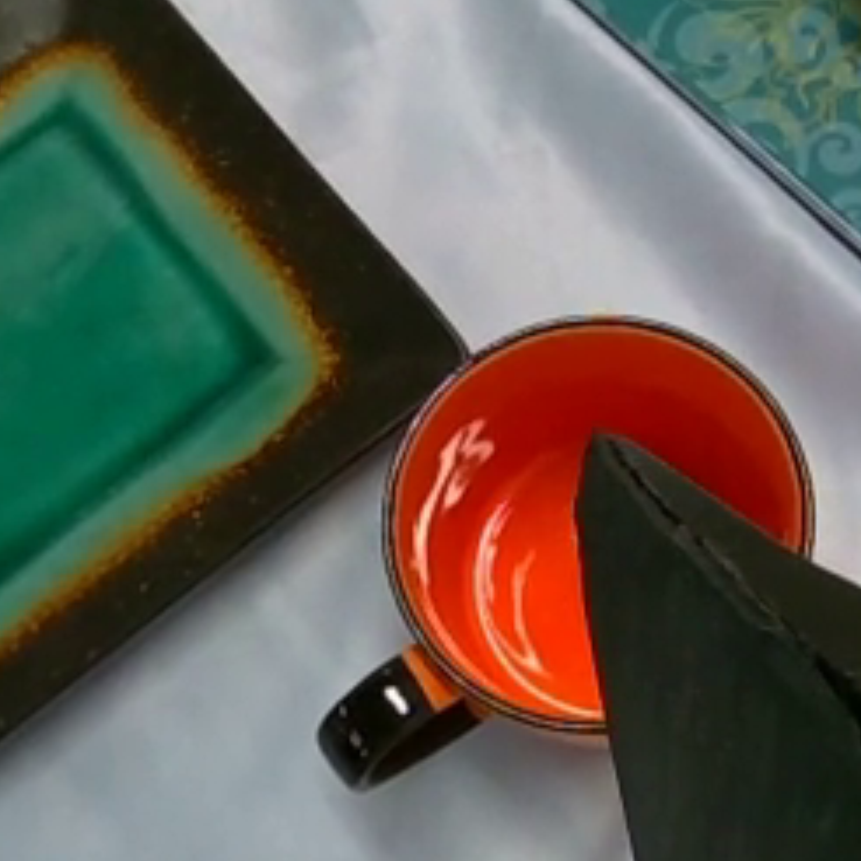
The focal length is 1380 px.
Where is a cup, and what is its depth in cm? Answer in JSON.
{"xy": [477, 505], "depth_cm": 34.0}
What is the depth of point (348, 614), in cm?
37.1
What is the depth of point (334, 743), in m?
0.295
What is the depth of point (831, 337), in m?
0.359
